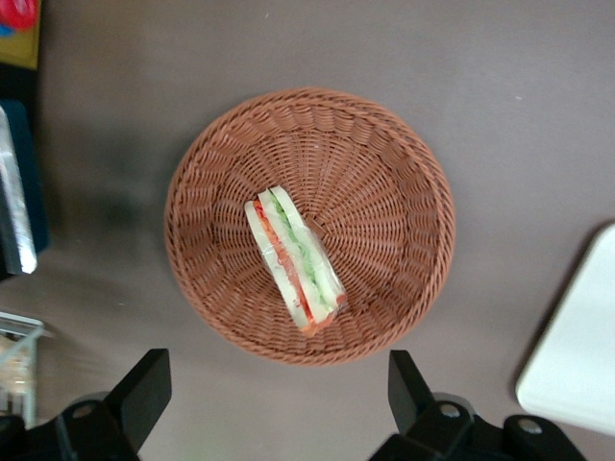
> I need the depth offset of the cream tray at <577, 355> relative to the round brown wicker basket at <404, 183>, please. (Unit: inches)
Approximately 2.8 inches.
> What's the distance from my viewpoint to the sandwich at <293, 254> (inches)?
13.7 inches, roughly.
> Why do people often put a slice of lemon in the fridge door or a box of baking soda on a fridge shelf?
They do it to help reduce unpleasant smells inside the fridge.
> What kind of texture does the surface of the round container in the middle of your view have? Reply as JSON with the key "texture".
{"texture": "woven wicker"}
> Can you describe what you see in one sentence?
A wedge-shaped sandwich with red and green filling lies in a round brown wicker basket on a grey surface, with my black gripper jaws at the bottom and a few partly visible objects around the sides.
